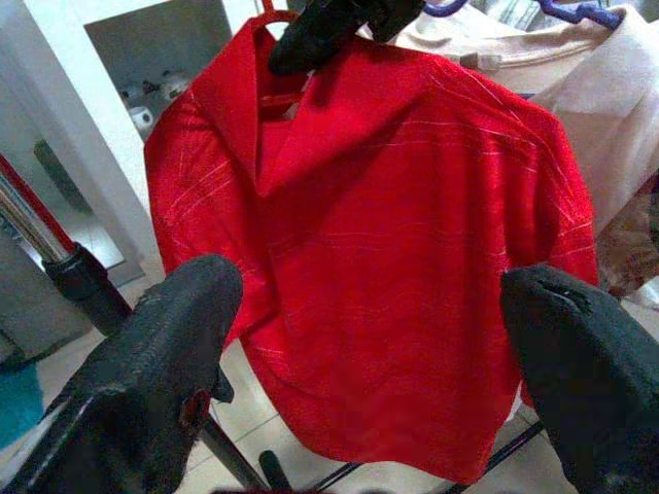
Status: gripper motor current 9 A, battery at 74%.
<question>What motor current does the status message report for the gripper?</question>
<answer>9 A</answer>
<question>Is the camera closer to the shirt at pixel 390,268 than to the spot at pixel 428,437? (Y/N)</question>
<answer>Y</answer>
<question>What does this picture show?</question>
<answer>A red garment hangs on a rack beside other clothes in a room with a tiled floor, with dark gripper fingers in the foreground.</answer>
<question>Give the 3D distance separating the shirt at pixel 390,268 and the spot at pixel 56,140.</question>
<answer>42.8 in</answer>
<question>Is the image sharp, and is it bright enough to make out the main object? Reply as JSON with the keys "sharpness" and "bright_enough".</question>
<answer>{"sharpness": "somewhat soft and grainy", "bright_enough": true}</answer>
